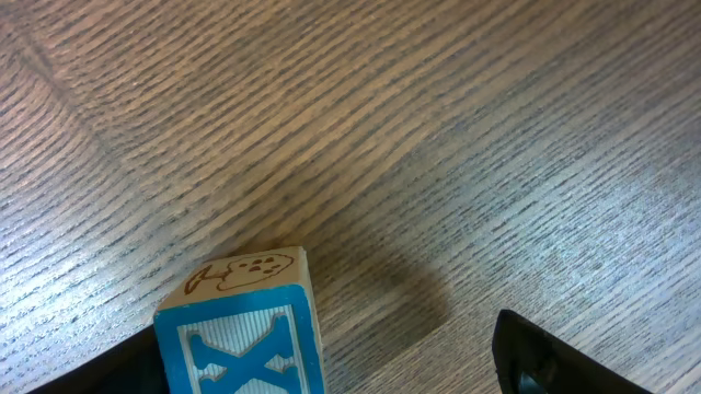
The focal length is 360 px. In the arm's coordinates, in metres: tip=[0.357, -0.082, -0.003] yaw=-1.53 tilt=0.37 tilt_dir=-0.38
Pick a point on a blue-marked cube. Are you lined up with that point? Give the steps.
Blue-marked cube: at (234, 321)
Spot straight below the gripper: (342, 313)
Error right in the picture ≈ -0.024 m
Error up in the picture ≈ 0.013 m (as if seen from straight overhead; perspective puts the point's pixel below the landing spot)
Picture right, in the arm's axes = (cos(yaw), sin(yaw)) = (cos(-1.53), sin(-1.53)) = (0.041, -0.999)
Picture up, in the arm's axes = (-sin(yaw), cos(yaw)) = (0.999, 0.041)
Move = error right × picture right + error up × picture up = -0.024 × (0.041, -0.999) + 0.013 × (0.999, 0.041) = (0.012, 0.025) m
Target = tip + move = (0.357, -0.082) + (0.012, 0.025) = (0.369, -0.057) m
Distance to move = √(0.012² + 0.025²) = 0.028 m
Lined up (within 0.02 m)? 0.028 ≥ 0.02, so no
